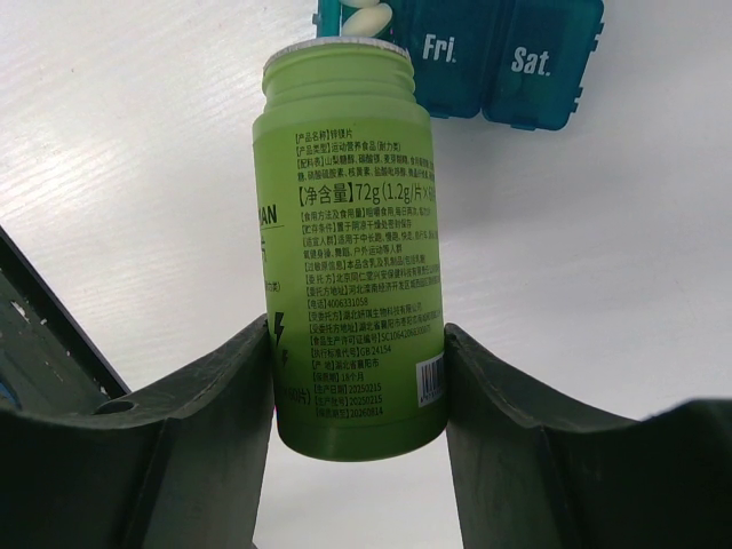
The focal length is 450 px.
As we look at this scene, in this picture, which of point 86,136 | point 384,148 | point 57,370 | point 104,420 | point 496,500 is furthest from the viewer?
point 57,370

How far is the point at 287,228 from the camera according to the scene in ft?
0.354

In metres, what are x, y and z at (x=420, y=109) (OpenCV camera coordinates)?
(0.013, -0.042, 0.113)

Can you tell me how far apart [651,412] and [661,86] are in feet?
0.524

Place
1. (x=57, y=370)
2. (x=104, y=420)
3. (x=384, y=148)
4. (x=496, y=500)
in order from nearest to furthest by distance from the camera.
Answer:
1. (x=104, y=420)
2. (x=496, y=500)
3. (x=384, y=148)
4. (x=57, y=370)

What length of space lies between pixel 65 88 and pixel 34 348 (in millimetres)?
155

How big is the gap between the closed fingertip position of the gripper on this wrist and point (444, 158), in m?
0.076

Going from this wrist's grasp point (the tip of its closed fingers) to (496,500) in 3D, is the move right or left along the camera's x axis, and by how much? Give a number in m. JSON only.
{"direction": "right", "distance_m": 0.026}

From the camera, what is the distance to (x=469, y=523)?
0.103 m

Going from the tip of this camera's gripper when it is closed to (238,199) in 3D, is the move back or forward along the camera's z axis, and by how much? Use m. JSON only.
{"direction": "forward", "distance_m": 0.045}

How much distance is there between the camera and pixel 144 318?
9.19 inches

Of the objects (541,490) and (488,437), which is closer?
(541,490)

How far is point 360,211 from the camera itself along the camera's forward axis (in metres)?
0.103

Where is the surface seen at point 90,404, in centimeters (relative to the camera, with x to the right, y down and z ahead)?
(-16.9, 8.0, 27.1)

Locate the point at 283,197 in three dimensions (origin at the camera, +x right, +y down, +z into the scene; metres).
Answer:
(-0.020, -0.018, 0.108)

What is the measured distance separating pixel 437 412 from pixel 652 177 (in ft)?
0.423

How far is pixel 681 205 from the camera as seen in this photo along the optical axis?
0.175 metres

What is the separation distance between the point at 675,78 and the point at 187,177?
19.0 cm

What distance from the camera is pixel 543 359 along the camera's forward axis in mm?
218

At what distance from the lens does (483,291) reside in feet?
0.667

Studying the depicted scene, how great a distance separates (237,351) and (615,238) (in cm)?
15.8

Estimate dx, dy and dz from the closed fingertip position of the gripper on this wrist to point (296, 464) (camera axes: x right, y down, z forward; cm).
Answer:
(-4.1, 10.1, 12.9)

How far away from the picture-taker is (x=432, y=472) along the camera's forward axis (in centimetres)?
26.8

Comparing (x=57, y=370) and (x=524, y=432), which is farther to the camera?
(x=57, y=370)

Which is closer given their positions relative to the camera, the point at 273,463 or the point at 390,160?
the point at 390,160

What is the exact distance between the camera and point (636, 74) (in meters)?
0.155

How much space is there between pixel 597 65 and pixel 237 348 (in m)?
0.151
